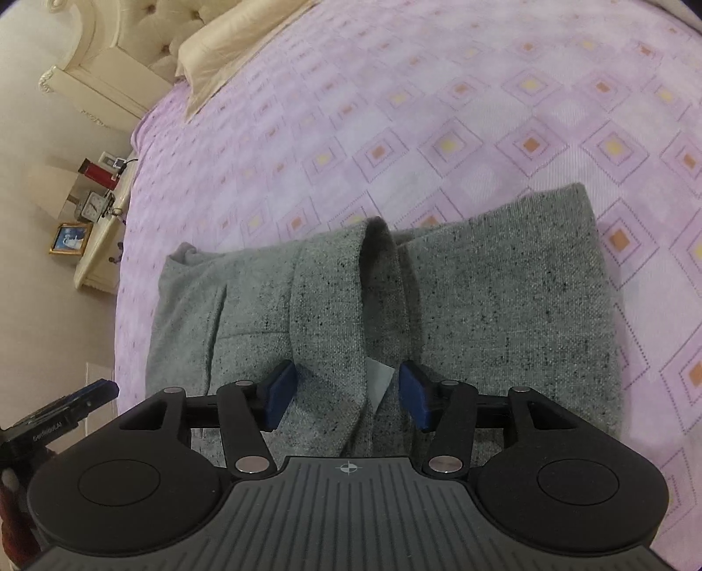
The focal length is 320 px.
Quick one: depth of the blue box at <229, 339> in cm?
not in view

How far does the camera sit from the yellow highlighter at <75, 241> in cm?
not in view

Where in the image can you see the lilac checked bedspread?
<395, 131>

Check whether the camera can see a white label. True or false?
true

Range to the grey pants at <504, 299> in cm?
12.5 cm

